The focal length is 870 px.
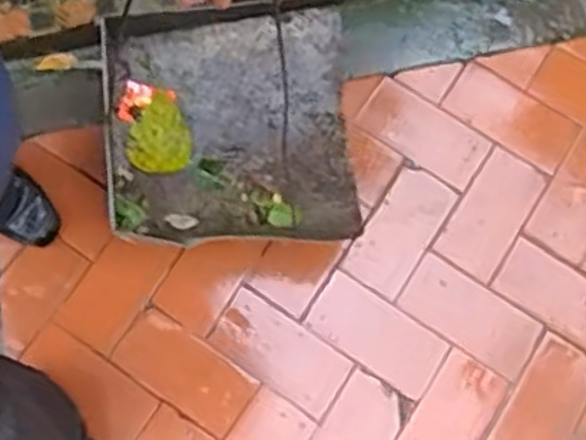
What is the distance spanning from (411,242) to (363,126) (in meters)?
0.18

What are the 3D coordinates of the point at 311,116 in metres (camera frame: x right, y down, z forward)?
(0.025, -0.144, 1.193)

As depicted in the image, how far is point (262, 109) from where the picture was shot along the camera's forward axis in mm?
1181

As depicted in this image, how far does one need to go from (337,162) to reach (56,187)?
15.99 inches

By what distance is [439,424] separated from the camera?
47.43 inches

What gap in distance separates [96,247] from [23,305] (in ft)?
0.42

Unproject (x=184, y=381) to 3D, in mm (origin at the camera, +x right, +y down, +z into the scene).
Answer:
(-150, 217, 1200)

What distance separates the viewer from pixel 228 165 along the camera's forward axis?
116.6 centimetres

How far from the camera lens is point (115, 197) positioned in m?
1.14

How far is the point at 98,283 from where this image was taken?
121.8 cm

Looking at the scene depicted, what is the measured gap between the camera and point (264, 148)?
1.17m

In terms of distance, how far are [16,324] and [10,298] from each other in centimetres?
3.7

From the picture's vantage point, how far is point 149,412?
119.1 centimetres

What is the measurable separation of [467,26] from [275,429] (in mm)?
648

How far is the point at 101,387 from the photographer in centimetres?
119.0

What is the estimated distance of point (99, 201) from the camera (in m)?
1.24

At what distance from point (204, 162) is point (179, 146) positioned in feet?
0.13

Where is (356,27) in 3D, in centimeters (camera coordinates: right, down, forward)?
(9.7, -29.8, 132.9)
